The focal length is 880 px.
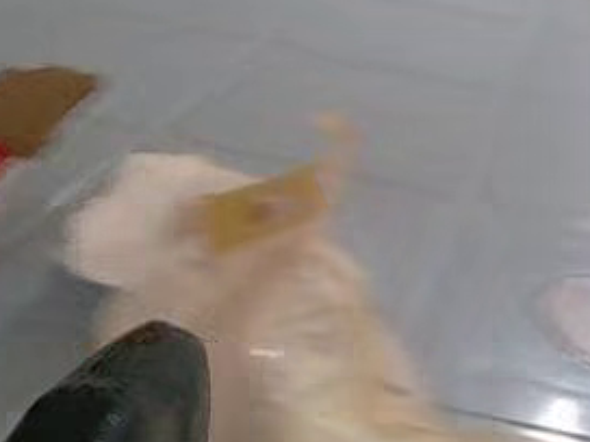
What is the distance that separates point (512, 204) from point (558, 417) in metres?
0.107

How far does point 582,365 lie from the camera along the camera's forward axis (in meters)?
0.206

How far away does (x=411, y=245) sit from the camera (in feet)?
0.794

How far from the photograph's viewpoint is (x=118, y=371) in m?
0.082

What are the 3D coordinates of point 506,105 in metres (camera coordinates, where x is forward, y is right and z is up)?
(0.362, 0.087, 0.047)

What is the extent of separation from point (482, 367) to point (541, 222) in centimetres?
8.7

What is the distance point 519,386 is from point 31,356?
0.104 m

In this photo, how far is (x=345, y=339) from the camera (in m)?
0.186

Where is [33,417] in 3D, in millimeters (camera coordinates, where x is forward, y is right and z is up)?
(73, -22, -16)

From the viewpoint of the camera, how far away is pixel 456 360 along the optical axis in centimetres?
19.6

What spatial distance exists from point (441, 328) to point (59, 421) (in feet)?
0.481

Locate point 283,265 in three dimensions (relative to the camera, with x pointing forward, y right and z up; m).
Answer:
(0.200, -0.003, -0.010)

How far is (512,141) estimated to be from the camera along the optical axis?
0.326 meters

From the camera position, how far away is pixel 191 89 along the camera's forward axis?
32.2cm

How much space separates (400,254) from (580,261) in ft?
0.186

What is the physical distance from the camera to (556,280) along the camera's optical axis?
240mm

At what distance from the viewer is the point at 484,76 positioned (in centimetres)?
38.9
